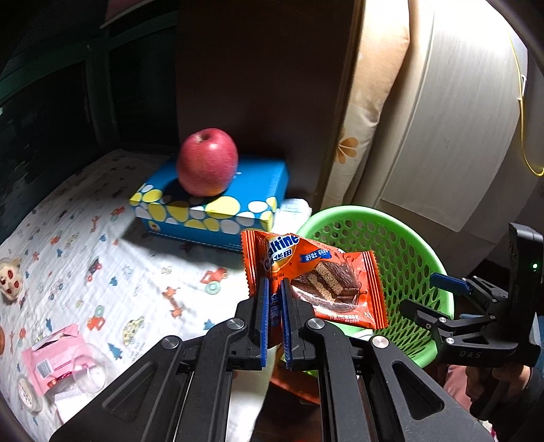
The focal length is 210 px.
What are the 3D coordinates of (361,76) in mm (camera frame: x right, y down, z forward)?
(245, -423, 416)

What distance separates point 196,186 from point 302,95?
20.7 cm

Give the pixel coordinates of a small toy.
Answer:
[10,279]

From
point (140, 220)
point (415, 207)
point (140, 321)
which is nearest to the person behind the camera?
point (140, 321)

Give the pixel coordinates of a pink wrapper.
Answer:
(51, 357)

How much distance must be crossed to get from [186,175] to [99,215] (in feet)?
1.025

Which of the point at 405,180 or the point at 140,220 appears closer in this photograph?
the point at 140,220

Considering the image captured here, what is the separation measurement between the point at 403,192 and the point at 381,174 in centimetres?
9.2

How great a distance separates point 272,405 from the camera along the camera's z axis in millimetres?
386

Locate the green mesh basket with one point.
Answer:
(401, 238)

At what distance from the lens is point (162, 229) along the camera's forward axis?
31.1cm

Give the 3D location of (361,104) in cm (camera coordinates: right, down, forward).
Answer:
(25.7, -36.0, 47.6)

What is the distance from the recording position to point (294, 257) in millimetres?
128

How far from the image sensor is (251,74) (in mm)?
260

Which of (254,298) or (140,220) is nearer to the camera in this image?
(254,298)

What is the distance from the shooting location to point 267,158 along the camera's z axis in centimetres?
34.3

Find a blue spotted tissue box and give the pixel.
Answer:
(218, 211)

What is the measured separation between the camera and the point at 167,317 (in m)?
0.237

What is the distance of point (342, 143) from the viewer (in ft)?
1.905

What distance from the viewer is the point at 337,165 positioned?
64.3cm

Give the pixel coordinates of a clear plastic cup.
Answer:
[90,374]

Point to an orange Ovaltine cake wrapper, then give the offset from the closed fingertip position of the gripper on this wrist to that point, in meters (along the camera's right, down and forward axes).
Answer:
[326,282], offset (0.036, -0.002, -0.002)

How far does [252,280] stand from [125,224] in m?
0.354
